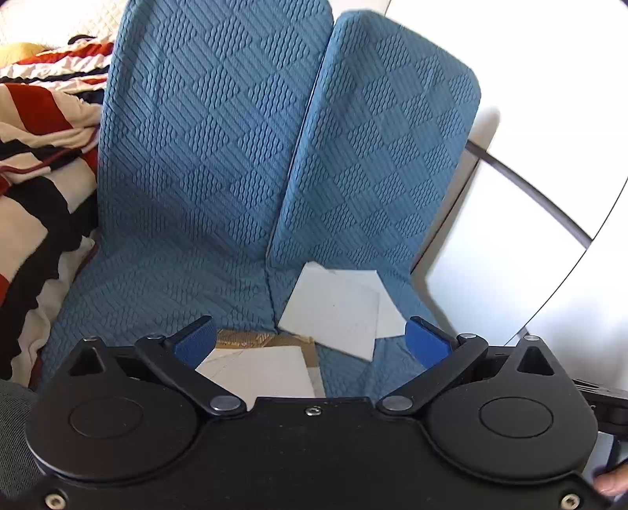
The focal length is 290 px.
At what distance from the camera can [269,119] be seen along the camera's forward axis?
450mm

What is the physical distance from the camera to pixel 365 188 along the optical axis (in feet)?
1.851

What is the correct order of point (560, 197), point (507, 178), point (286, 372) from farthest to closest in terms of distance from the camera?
point (507, 178)
point (560, 197)
point (286, 372)

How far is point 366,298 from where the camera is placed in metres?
0.609

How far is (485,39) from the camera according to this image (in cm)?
51.3

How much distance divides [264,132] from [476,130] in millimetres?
541

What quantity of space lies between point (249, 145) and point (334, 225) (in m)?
0.234

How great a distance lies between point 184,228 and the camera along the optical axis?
52.5 centimetres

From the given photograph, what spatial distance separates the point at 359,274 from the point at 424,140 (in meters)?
0.332

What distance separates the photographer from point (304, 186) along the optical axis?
51.6 cm

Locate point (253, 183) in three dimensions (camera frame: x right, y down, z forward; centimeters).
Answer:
(-10.8, -12.3, 50.5)

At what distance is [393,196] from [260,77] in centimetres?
35.3

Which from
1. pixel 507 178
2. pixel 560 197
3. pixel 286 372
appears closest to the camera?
pixel 286 372

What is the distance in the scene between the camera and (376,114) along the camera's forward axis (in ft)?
1.584

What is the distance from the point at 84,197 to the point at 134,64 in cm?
25.0

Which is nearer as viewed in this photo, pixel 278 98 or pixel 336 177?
pixel 278 98

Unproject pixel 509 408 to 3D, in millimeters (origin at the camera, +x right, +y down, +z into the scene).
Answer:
(45, 36, 49)

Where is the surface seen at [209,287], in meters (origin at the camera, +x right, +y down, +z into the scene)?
(-0.184, 0.062, 0.490)

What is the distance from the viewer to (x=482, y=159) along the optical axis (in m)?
0.625

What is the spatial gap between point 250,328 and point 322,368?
0.429 feet

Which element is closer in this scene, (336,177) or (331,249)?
(336,177)

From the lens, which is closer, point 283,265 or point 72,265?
point 72,265

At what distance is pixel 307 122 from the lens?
0.460m
